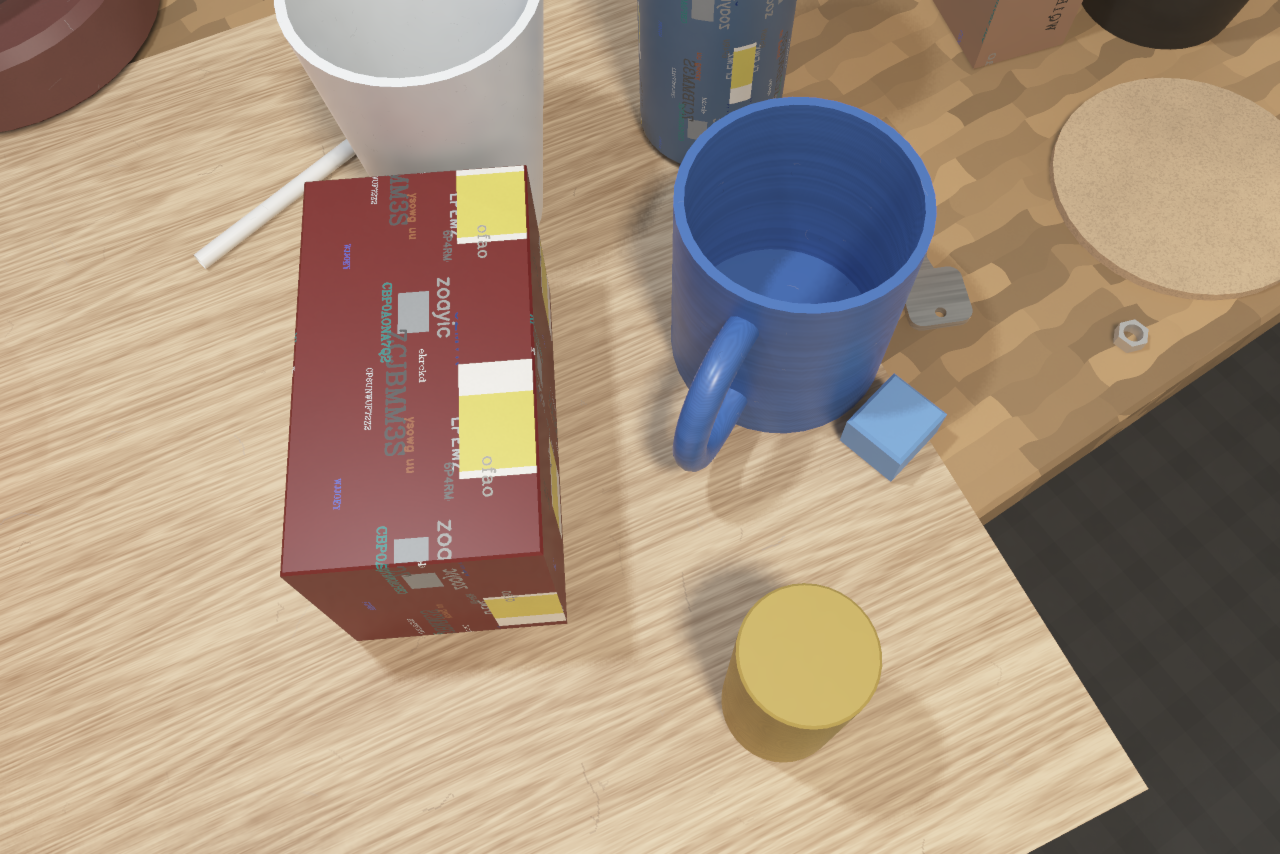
As seen in the photo, which lies farther from the camera: the block @ (x=892, y=427) or the cylinder @ (x=799, y=671)? the block
For a two-finger grasp, how wide is the block @ (x=892, y=427), in cm? Round it. Say it as you would aloud. three centimetres
What's the depth of the mug @ (x=793, y=240) in this frame, in cm? Round it. Say it as you would aloud. thirty-seven centimetres
Grasp planning: width of the mug @ (x=793, y=240), in cm? Round it. Say it as you would aloud. seven centimetres
